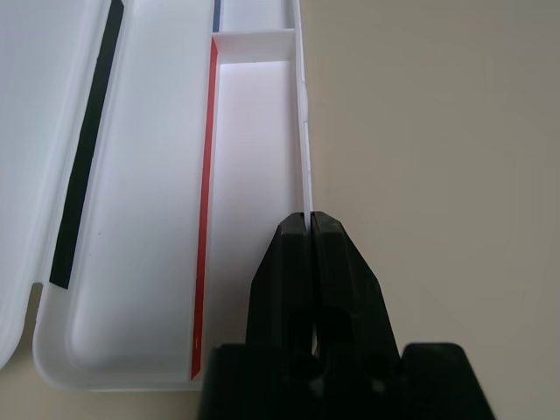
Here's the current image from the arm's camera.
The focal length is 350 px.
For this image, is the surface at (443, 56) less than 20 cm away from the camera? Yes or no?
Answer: yes
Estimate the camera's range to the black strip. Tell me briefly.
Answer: 13.8 cm from the camera.
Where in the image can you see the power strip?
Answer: I can't spot any power strip.
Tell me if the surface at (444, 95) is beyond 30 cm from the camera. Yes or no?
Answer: no
